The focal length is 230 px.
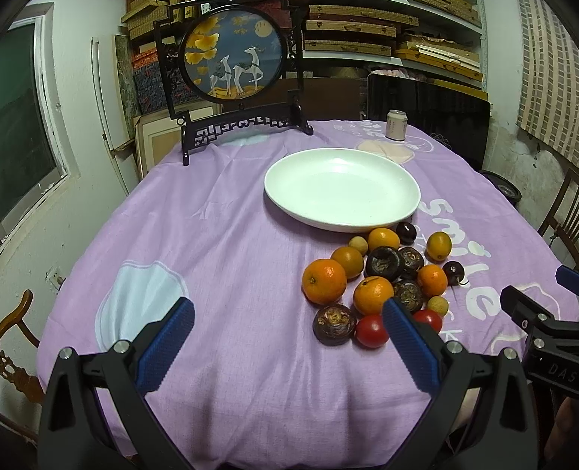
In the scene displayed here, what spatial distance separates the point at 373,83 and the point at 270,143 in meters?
0.900

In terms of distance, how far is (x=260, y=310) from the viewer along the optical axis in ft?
0.727

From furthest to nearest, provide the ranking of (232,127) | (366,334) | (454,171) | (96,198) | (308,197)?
(96,198) → (232,127) → (454,171) → (308,197) → (366,334)

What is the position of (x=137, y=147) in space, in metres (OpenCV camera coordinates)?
(-1.019, -0.590, 1.222)

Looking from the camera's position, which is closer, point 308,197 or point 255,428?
point 255,428

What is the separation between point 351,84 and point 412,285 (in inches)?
51.67

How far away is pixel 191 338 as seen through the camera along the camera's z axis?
0.639 ft

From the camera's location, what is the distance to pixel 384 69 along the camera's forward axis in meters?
1.074

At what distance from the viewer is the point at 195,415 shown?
13.6 cm

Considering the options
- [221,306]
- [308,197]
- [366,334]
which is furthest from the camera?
[308,197]

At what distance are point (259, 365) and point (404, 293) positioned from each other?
15.3 cm

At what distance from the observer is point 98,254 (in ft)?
0.948

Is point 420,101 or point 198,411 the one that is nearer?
point 198,411

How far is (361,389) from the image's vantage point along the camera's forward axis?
0.152 m

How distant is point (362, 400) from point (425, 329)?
119mm

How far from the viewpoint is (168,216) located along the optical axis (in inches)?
14.11

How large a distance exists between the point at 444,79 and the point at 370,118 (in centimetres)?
70.7

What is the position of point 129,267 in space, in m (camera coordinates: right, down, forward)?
(-0.220, 0.046, 0.259)

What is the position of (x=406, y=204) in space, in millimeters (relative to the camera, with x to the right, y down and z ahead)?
(183, -47, 324)

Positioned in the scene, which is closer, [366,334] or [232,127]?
[366,334]

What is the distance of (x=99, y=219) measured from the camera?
40.65 inches

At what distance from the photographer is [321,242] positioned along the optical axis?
29.7 cm

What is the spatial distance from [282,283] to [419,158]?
48.4cm
